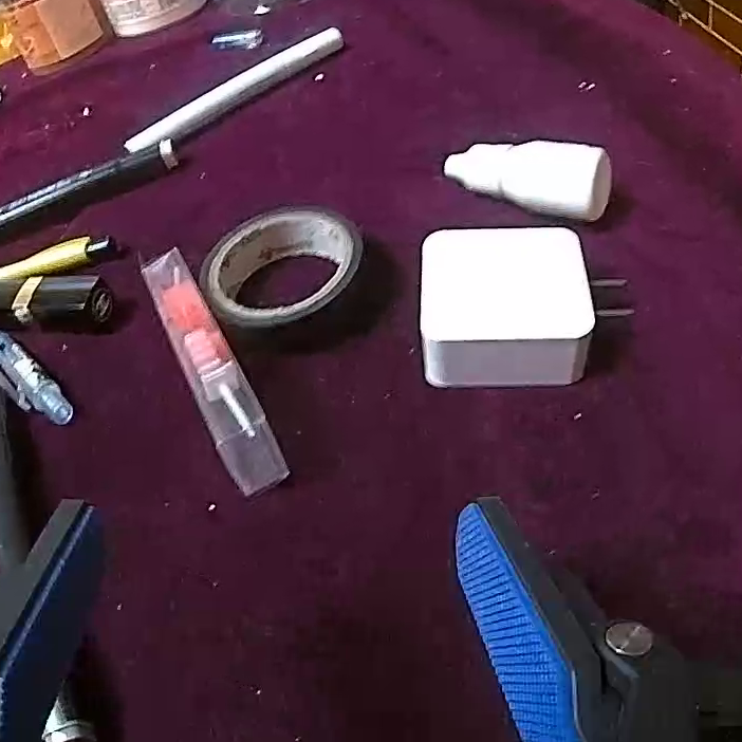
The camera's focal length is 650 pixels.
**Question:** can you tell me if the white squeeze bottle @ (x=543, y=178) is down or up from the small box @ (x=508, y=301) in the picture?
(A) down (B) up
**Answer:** (B) up

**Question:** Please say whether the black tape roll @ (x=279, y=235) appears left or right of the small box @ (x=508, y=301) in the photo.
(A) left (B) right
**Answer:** (A) left

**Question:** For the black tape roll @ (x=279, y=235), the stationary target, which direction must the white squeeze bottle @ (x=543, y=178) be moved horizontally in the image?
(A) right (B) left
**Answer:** (B) left

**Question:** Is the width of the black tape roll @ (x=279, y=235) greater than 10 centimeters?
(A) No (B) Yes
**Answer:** (A) No

